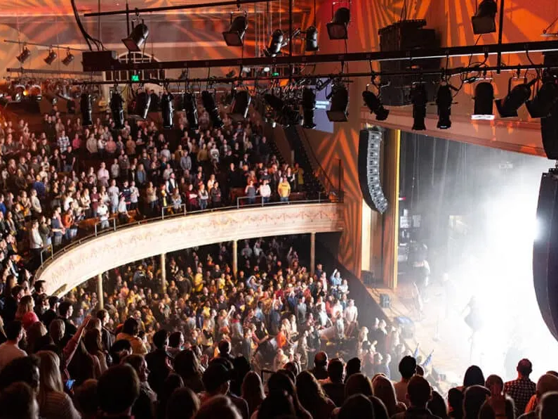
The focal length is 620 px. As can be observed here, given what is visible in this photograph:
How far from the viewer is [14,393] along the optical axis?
247 cm

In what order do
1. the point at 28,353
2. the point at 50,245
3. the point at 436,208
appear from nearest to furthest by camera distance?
the point at 28,353 → the point at 50,245 → the point at 436,208

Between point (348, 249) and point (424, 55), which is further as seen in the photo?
point (348, 249)

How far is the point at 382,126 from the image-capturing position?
15.5 m

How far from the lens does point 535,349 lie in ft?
39.3

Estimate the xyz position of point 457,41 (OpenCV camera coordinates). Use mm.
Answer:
(3138, -2952, 11037)

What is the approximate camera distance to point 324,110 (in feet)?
60.8

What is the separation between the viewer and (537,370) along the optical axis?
11506 millimetres

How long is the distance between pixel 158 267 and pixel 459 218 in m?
8.60

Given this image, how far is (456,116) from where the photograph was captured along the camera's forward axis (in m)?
11.0

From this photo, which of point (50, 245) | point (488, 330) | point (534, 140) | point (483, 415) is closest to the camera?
point (483, 415)

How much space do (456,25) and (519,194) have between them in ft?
13.9

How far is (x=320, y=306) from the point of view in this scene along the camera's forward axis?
12989 millimetres

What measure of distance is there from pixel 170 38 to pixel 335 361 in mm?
19615

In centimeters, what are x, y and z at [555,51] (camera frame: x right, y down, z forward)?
(275, -157, 628)

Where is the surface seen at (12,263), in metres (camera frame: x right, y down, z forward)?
(-3.77, 0.76, 8.55)

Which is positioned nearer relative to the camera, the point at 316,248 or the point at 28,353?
the point at 28,353

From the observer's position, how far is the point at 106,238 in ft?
45.3

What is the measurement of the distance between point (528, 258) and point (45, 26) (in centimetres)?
1738

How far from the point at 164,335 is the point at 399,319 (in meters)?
10.4

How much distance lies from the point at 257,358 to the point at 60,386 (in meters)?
7.70

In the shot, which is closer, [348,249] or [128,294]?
[128,294]

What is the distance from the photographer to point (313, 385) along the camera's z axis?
3.79 meters
